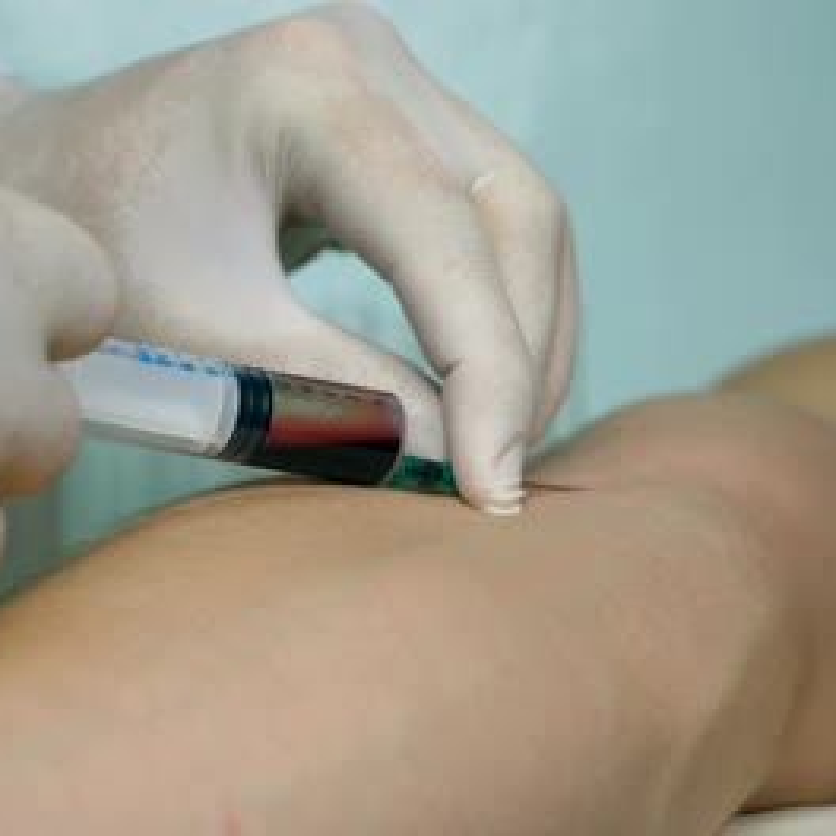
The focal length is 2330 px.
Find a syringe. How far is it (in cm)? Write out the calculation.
Pixel: (248, 416)
Opposite edges: (61, 372), (451, 470)
Size in pixels = √((451 − 61)² + (470 − 372)²) = 402 px
Actual size ≈ 7.5 cm
Depth = focal length × actual size ÷ size in pixels = 2330 × 7.5 ÷ 402 = 43.5 cm
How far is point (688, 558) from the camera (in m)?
0.445
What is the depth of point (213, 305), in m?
0.492
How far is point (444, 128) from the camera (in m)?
0.507
